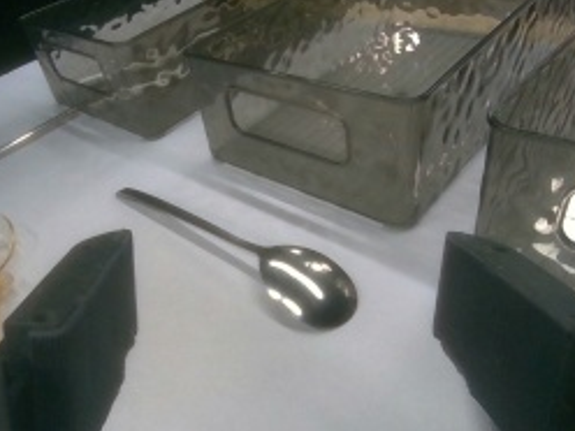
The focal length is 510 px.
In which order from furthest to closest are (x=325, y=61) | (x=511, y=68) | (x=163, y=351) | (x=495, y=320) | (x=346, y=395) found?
(x=325, y=61) > (x=511, y=68) > (x=163, y=351) > (x=346, y=395) > (x=495, y=320)

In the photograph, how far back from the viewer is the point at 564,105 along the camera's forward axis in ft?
0.923

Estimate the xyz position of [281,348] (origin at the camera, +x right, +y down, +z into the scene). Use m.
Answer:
(-0.003, 0.059, 0.222)

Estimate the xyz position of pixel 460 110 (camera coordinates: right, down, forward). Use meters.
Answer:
(0.086, -0.053, 0.265)

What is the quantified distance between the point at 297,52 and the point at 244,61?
6.0 centimetres

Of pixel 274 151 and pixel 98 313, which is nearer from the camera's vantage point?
pixel 98 313

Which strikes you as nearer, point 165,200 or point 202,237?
point 202,237

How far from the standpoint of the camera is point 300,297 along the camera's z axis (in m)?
0.237

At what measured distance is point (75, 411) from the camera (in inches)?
2.51

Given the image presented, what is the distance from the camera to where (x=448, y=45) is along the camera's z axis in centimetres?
44.2

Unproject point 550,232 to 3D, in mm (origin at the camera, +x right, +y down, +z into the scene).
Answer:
(105, 7, 212)

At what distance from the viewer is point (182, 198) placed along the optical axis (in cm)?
31.6

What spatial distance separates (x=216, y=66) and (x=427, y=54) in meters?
0.219

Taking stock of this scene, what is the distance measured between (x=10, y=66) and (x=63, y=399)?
0.634 meters

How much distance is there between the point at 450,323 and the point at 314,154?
0.192 m

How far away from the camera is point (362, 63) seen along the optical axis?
0.433m

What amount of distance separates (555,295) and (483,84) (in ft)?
0.735

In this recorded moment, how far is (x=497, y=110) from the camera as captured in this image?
20.6cm

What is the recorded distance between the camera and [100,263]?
78 millimetres

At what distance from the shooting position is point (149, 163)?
352mm

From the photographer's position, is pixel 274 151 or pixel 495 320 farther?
pixel 274 151

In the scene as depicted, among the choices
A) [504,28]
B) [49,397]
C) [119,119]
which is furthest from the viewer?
[119,119]

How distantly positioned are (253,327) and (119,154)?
19.9 cm
